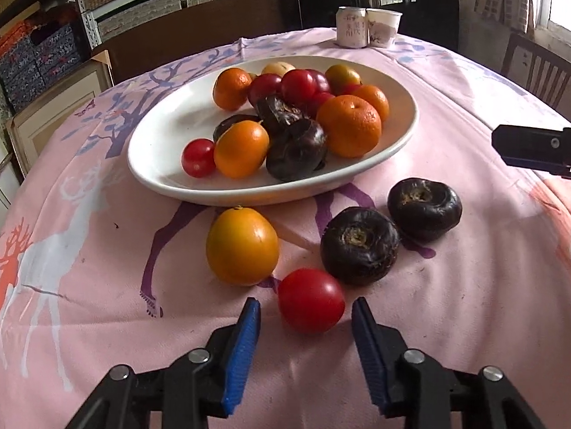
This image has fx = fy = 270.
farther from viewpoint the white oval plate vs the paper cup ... paper cup
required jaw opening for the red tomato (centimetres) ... 2.8
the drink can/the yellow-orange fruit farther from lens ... drink can
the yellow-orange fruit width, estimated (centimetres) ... 3.6
